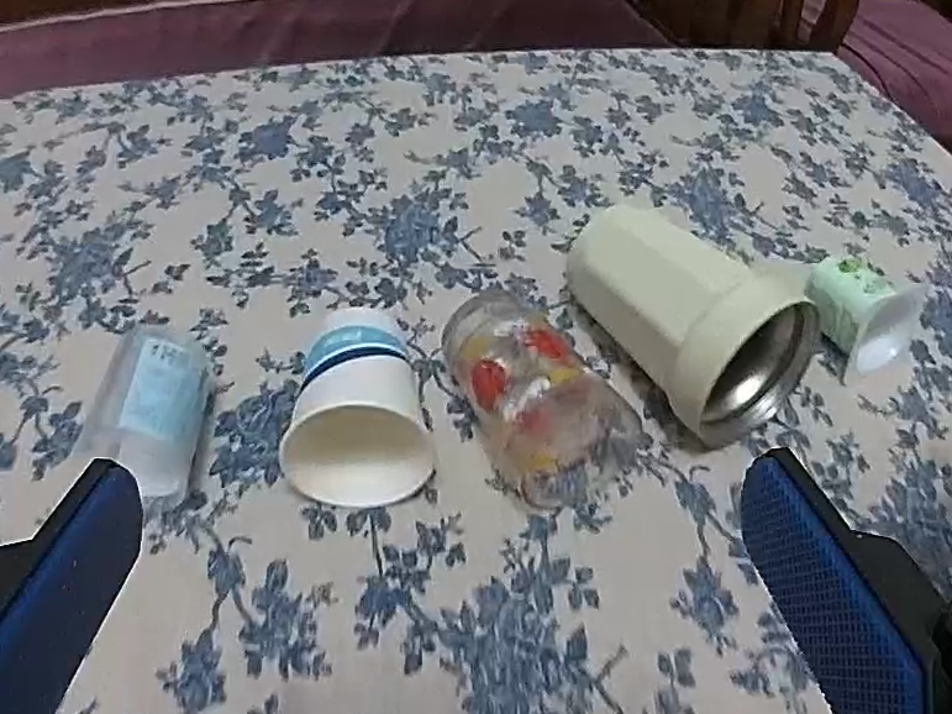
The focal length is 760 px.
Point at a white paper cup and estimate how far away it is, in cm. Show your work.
Pixel: (358, 444)
Endpoints: (289, 425), (418, 394)
Apparent size = √((418 - 289)² + (425 - 394)²) = 133 px
Physical size ≈ 5.9 cm
Depth = focal length × physical size / apparent size = 760 × 5.9 / 133 = 33.7 cm
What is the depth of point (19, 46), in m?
1.104
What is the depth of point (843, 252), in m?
0.517
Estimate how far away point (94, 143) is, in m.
0.623
